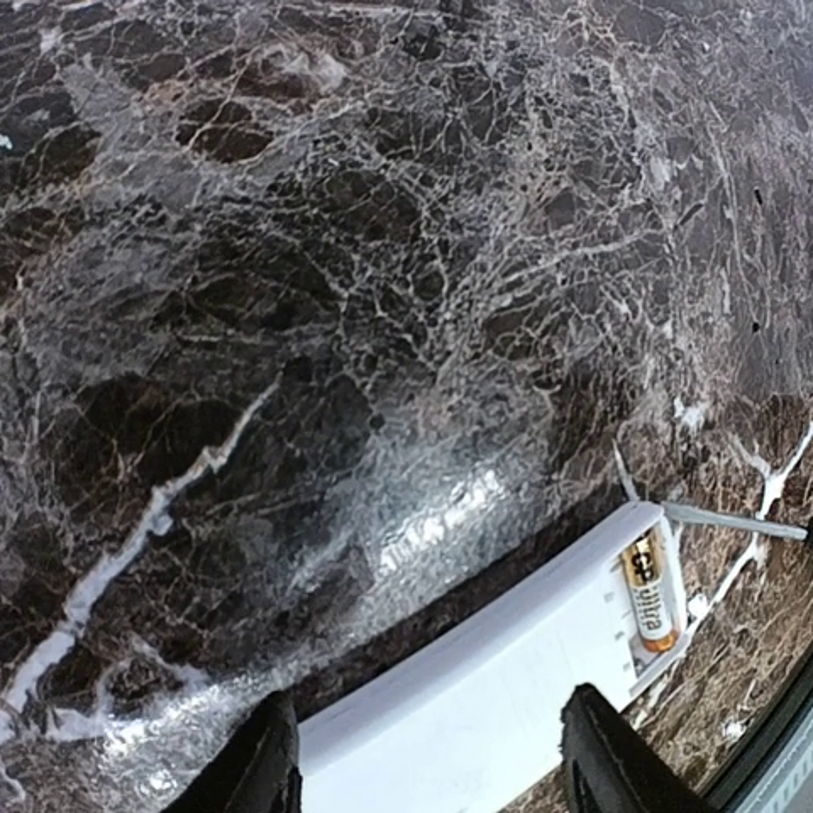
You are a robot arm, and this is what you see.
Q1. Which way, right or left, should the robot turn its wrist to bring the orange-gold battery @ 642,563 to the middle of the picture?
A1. right

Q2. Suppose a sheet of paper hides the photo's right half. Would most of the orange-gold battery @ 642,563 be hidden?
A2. yes

